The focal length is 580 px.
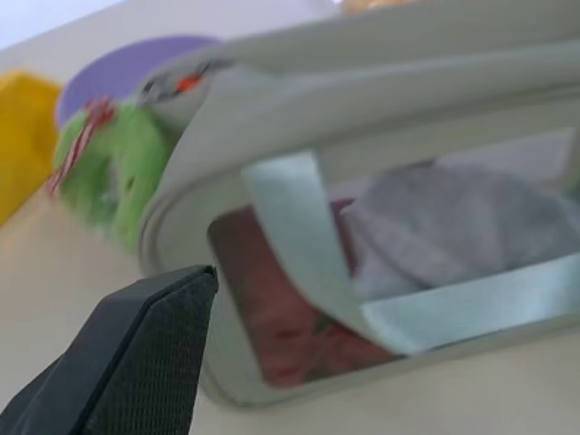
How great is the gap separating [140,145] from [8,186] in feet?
0.688

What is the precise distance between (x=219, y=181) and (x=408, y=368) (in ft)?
0.512

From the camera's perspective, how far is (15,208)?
0.415 metres

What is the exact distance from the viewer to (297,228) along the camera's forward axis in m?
0.208

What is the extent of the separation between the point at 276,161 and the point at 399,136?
1.67 inches

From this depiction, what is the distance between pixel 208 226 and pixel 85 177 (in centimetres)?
7.7

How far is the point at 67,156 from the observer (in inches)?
10.27

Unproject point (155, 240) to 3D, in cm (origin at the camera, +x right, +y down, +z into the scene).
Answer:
(-4.7, 0.8, 21.0)

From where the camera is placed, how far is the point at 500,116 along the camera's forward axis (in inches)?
7.71

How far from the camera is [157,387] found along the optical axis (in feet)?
0.251

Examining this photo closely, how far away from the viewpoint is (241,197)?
0.668ft

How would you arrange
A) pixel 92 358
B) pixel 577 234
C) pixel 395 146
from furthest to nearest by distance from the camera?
pixel 577 234 > pixel 395 146 > pixel 92 358

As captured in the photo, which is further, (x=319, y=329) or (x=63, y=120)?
(x=63, y=120)

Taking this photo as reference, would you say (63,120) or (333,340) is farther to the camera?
(63,120)

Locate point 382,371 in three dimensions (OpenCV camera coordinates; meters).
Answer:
(0.047, 0.079, 0.288)

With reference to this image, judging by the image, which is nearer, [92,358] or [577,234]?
[92,358]

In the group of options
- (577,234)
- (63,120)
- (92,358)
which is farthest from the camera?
(63,120)

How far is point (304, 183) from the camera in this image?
0.649ft

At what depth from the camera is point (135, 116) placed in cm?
24.1

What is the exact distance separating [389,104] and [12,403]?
15.0cm

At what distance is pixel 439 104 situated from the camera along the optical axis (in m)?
0.189

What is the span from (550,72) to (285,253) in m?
0.113

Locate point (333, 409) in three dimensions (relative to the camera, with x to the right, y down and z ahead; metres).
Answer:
(0.022, 0.097, 0.284)
